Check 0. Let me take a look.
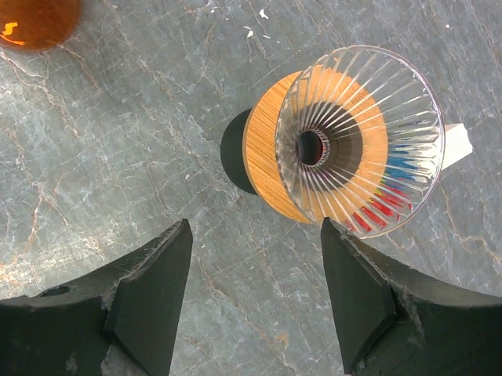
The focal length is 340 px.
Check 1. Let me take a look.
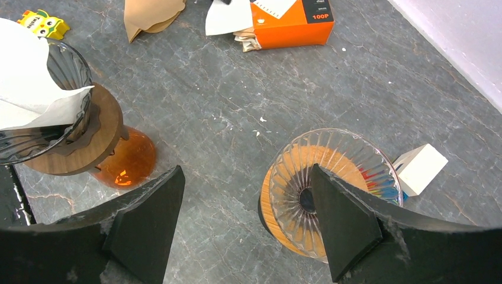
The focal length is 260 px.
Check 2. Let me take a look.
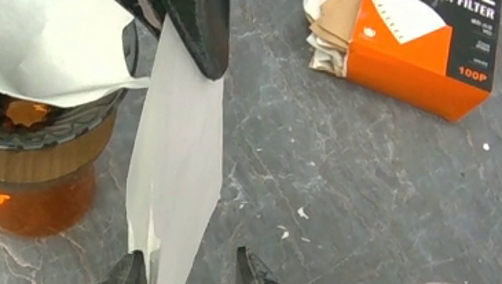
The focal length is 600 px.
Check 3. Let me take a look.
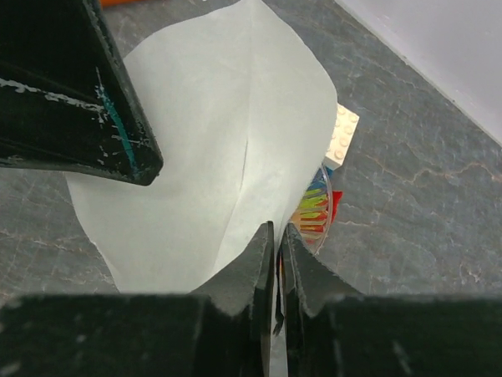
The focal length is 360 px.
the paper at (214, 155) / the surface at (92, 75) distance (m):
0.06
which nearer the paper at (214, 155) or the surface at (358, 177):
paper at (214, 155)
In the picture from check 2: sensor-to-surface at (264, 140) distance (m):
0.51
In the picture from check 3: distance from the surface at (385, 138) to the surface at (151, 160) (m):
0.42
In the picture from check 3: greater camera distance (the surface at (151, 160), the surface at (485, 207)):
surface at (485, 207)
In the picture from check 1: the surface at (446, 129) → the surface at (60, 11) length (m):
0.70
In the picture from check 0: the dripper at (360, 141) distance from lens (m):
0.22
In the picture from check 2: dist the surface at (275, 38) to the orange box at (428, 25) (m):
0.13
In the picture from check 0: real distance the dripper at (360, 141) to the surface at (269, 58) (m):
0.17
